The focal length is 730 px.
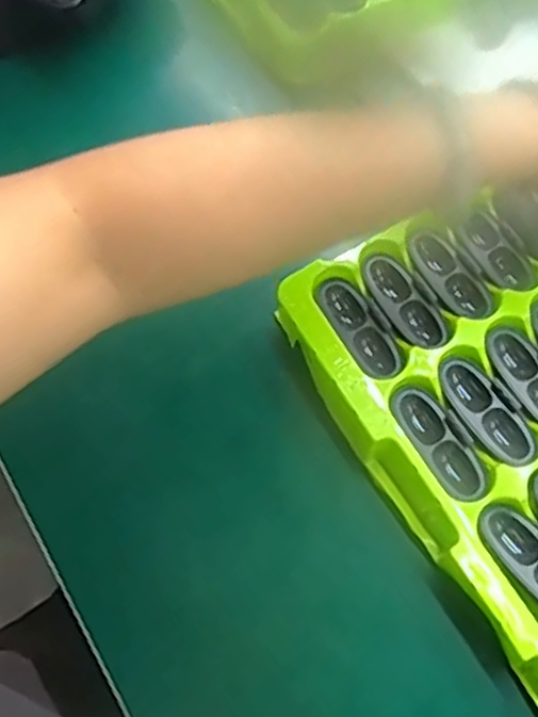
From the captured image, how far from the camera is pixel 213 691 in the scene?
1.217ft

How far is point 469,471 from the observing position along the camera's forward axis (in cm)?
36.2

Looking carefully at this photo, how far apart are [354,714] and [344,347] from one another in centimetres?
17.7

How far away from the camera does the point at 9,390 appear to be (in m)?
0.297

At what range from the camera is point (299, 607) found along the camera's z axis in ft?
1.241

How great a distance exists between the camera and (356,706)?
14.04 inches

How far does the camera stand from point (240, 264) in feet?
1.085

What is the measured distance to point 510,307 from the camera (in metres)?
0.382

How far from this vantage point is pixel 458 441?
36.9 centimetres

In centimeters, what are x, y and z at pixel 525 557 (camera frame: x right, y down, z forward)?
(12.3, 9.5, 33.8)

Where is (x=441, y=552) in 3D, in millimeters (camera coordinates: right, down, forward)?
(86, 95, 357)

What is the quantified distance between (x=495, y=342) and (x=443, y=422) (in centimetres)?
5.4

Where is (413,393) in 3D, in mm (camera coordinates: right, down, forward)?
(78, 18, 380)

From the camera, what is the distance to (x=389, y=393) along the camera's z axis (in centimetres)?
37.7

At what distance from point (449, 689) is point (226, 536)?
133 millimetres

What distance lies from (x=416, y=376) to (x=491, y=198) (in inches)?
4.74
